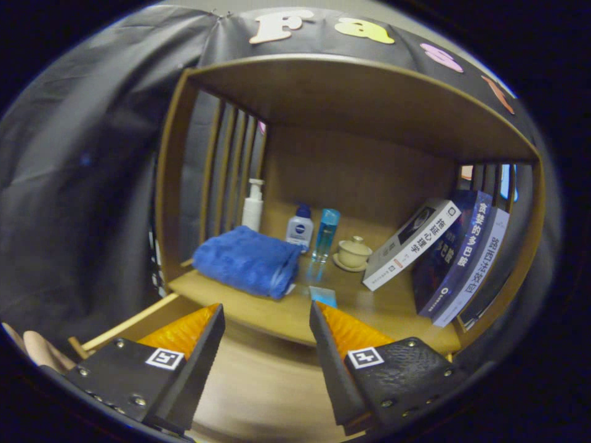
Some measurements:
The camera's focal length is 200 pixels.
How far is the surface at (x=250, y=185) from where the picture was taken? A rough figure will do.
0.45 m
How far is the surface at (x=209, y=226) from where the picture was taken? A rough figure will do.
0.35 m
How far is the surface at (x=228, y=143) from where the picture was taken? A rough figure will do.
0.34 m
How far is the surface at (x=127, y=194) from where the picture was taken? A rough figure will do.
0.47 m
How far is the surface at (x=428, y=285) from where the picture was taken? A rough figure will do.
0.31 m
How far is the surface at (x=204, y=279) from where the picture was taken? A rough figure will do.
0.30 m
